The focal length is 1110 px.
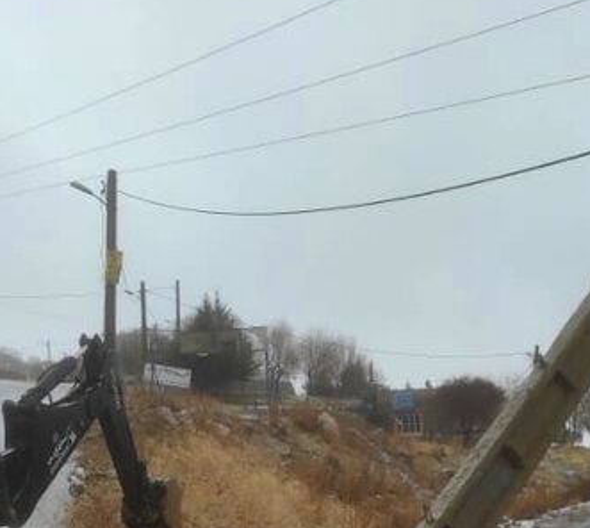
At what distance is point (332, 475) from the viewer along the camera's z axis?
28.4 m

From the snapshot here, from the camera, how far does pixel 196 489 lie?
1574 centimetres

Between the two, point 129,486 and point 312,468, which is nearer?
point 129,486

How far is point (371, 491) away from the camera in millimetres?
28272

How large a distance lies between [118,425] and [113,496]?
4316 millimetres

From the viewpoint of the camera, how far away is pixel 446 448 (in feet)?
181

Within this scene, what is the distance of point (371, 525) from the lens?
17.2m

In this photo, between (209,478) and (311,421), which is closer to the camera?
(209,478)

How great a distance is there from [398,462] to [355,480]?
16431 millimetres

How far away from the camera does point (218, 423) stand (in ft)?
99.9

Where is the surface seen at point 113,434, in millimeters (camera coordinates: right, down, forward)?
(-1607, 1511, 9795)

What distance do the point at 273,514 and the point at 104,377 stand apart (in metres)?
5.94

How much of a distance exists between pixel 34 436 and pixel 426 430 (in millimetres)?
71185

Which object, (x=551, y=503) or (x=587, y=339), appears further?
(x=551, y=503)

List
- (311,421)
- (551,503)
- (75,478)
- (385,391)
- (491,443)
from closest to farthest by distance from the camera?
(491,443) < (75,478) < (311,421) < (551,503) < (385,391)

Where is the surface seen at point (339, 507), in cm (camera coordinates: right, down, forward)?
(84, 458, 2060)

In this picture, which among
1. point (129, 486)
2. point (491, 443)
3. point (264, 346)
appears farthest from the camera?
point (264, 346)

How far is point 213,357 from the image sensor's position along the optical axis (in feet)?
172

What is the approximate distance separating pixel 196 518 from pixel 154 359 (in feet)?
138

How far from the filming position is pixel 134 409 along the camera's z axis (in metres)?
27.7

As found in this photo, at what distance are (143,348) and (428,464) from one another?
14.0 m

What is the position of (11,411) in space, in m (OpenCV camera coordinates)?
(-2.21, 1.15, 8.69)

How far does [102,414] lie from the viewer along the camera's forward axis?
31.8 ft
